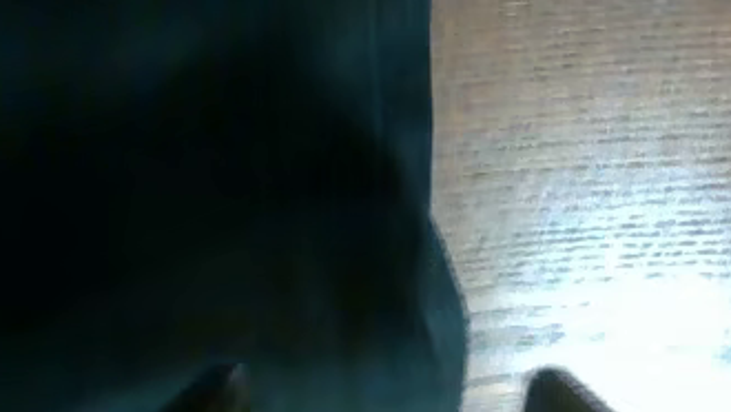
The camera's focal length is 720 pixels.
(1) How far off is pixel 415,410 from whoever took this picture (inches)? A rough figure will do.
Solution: The camera is 7 in from pixel 415,410.
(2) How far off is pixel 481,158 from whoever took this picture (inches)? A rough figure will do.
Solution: The camera is 6 in from pixel 481,158.
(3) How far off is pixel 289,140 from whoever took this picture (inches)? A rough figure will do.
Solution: The camera is 6 in from pixel 289,140.
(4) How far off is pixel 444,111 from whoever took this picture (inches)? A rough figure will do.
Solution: The camera is 6 in from pixel 444,111.
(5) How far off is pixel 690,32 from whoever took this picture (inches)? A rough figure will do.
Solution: The camera is 5 in from pixel 690,32.
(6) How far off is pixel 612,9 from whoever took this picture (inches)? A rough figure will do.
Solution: The camera is 5 in from pixel 612,9.
